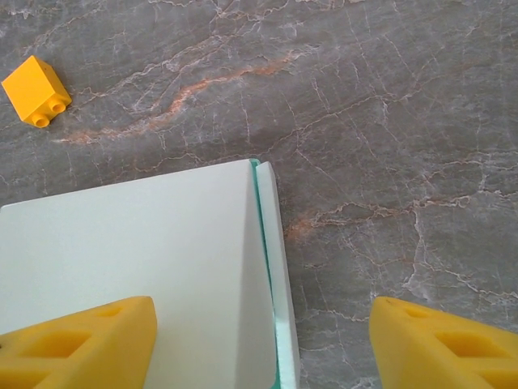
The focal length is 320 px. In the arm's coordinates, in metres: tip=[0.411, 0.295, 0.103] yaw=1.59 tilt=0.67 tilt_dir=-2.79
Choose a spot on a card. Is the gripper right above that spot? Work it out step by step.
Card: pixel (146, 251)
Spot straight below the gripper: (301, 281)
Gap right in the image ≈ -0.045 m
Gap up in the image ≈ 0.017 m
Image right, in the arm's axes = (cos(yaw), sin(yaw)) = (cos(1.59), sin(1.59)) = (-0.019, 1.000)
Image up, in the arm's axes = (-sin(yaw), cos(yaw)) = (-1.000, -0.019)
Move = gap right · image right + gap up · image up = -0.045 · (-0.019, 1.000) + 0.017 · (-1.000, -0.019) = (-0.016, -0.045) m
New position = tip + move = (0.411, 0.295) + (-0.016, -0.045) = (0.395, 0.250) m
Length of the move = √((-0.016)² + (-0.045)²) = 0.048 m
Lined up (within 0.02 m)? 0.048 ≥ 0.02, so no
